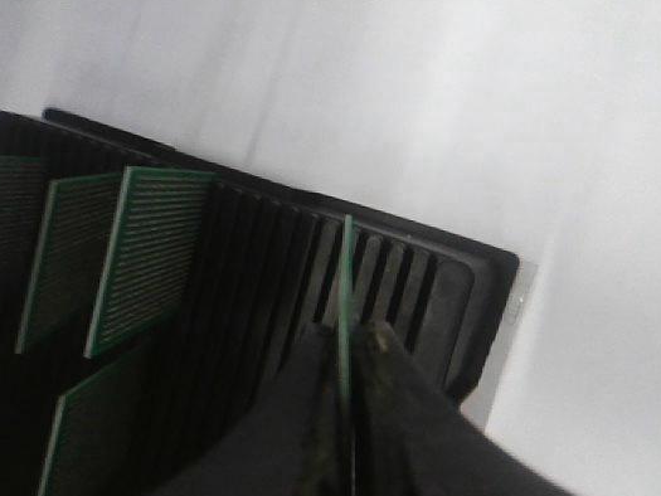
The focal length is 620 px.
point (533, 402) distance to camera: 23.5 cm
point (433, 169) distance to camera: 25.8 cm
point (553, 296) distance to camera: 23.5 cm
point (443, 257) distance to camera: 21.8 cm
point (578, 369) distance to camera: 22.9 cm
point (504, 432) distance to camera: 23.8 cm
